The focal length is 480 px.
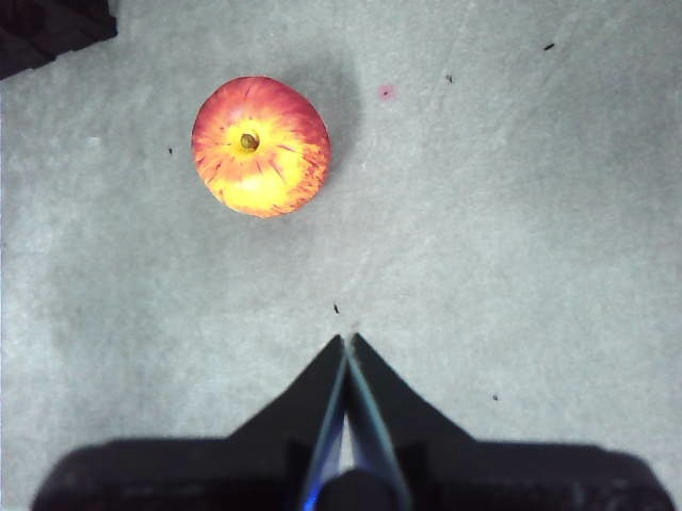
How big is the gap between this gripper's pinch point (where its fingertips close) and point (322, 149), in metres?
0.156

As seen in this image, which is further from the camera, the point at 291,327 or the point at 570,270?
the point at 291,327

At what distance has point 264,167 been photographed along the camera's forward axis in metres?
0.249

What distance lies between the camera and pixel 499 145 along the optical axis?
10.48 inches

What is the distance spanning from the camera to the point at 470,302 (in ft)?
0.891

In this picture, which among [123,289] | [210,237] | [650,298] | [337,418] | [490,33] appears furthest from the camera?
[123,289]

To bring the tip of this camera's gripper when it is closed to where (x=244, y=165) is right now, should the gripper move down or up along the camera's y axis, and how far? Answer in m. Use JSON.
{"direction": "up", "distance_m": 0.072}

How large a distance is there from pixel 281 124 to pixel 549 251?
0.513ft

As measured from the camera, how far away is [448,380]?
0.903ft

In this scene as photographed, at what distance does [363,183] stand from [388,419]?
0.221 m

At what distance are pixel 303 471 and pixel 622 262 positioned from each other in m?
0.230

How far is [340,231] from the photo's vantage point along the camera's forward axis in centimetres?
30.0

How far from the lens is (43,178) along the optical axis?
0.391 metres

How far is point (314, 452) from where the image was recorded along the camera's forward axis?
7.8cm

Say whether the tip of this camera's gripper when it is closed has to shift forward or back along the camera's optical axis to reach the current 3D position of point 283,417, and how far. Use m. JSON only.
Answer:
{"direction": "back", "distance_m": 0.048}

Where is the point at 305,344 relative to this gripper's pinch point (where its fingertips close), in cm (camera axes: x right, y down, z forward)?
(-2.8, 3.2, 17.4)

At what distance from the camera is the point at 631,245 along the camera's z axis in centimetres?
24.4

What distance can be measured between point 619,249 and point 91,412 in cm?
37.8

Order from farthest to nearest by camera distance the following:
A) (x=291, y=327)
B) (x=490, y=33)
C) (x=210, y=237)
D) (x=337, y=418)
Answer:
(x=210, y=237) > (x=291, y=327) > (x=490, y=33) > (x=337, y=418)

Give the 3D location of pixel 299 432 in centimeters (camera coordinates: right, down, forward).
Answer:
(-0.8, 3.0, 8.1)

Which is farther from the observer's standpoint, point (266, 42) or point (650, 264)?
point (266, 42)

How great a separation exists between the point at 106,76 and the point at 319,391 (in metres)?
0.365

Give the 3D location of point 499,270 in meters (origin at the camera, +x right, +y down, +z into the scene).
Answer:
(0.083, 0.009, 0.266)

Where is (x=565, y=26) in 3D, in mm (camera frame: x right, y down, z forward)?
(114, -121, 255)

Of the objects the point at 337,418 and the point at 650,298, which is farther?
the point at 650,298

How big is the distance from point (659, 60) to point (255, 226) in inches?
9.66

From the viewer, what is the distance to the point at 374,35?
0.293 metres
